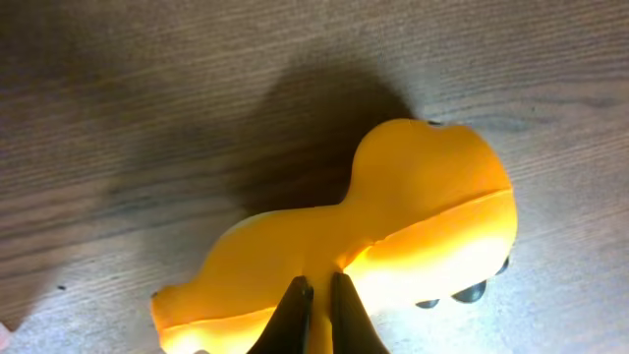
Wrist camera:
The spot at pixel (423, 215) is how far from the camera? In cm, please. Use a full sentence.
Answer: The distance between the lens and the spot at pixel (423, 215) is 10.9 centimeters.
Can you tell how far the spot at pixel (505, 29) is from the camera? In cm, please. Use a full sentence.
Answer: The z-distance from the camera to the spot at pixel (505, 29) is 14.8 centimeters.
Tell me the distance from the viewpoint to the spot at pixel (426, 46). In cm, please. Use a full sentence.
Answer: The spot at pixel (426, 46) has a depth from the camera of 14.4 centimeters.
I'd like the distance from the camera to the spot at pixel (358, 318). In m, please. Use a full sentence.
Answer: The range from the camera to the spot at pixel (358, 318) is 0.067 meters.
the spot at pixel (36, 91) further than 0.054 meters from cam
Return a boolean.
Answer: True
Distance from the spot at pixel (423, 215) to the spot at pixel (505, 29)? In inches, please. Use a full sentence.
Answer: The vector from the spot at pixel (505, 29) to the spot at pixel (423, 215) has a length of 4.1 inches.
